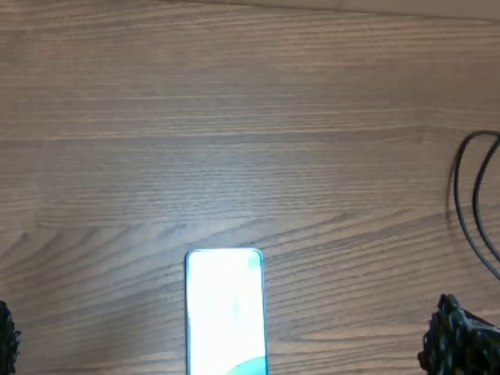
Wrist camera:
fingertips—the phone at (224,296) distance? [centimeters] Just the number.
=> 33.4
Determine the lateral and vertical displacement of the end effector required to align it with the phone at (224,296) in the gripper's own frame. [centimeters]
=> left by 0.3 / down by 21.9
